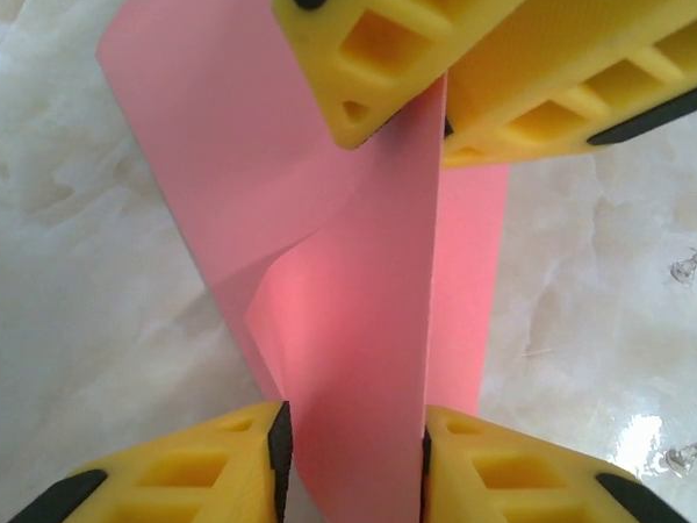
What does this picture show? Yellow and black gripper jaws are around a bent piece of pink paper or card on a pale, marbled surface.
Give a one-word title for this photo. Folding
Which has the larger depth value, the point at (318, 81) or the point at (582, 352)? The point at (582, 352).
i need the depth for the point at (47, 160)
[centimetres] Around 13.6 cm.
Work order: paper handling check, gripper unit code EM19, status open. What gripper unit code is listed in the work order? The gripper unit code listed is EM19.
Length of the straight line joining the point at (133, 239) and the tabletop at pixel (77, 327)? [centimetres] Around 2.7 cm.
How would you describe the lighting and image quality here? Fairly soft light, slightly grainy, with a bright glare at lower right.
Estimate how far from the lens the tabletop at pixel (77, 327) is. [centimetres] Around 11.9 cm.
